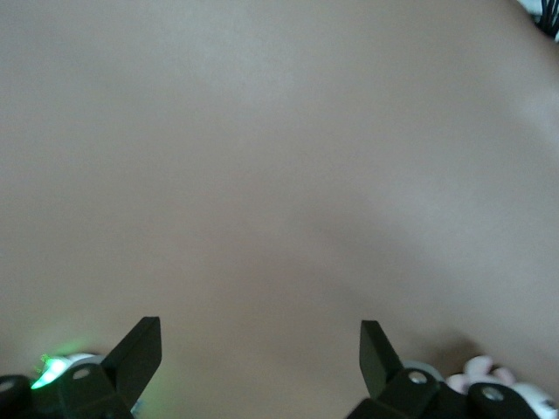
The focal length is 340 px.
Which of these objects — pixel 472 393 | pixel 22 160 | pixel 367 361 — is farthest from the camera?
pixel 22 160

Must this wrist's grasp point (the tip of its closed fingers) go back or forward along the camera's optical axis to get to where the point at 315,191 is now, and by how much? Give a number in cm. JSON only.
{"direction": "forward", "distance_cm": 39.9}

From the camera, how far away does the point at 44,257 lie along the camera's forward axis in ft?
2.034

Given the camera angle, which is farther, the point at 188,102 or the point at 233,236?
the point at 233,236

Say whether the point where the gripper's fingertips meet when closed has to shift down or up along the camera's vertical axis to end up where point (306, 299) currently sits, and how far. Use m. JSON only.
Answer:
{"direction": "down", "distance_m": 0.094}

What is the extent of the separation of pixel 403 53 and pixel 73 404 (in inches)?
22.05

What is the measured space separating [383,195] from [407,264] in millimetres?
131

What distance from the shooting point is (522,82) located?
0.496 m

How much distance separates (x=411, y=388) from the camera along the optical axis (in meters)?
0.102

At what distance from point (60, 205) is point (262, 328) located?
0.424 metres

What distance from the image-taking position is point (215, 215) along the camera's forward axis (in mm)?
582

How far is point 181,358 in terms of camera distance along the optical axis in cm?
65.4

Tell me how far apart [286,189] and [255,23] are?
259 mm

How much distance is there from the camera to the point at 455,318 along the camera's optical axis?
1.985 feet

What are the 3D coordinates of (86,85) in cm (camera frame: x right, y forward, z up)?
(-31.7, 54.3, 20.6)

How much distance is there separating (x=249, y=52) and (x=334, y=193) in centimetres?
25.8

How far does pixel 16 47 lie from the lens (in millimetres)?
534

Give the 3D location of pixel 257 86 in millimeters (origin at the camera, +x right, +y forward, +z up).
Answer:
(-39, 529, 198)

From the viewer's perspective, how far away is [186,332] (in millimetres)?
640

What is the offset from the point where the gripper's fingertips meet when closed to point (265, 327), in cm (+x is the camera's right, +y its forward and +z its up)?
(-2.1, 46.4, -15.1)

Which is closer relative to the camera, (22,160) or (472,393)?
(472,393)

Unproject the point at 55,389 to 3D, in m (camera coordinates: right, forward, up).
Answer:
(-0.070, 0.104, -0.055)

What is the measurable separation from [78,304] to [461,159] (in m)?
0.731

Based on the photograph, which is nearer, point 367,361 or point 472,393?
point 472,393

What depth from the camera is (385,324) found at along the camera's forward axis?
61.3cm

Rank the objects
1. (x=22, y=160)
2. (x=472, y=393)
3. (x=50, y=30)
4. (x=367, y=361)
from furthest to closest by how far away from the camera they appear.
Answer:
(x=22, y=160)
(x=50, y=30)
(x=367, y=361)
(x=472, y=393)

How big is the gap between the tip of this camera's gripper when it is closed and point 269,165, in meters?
0.417
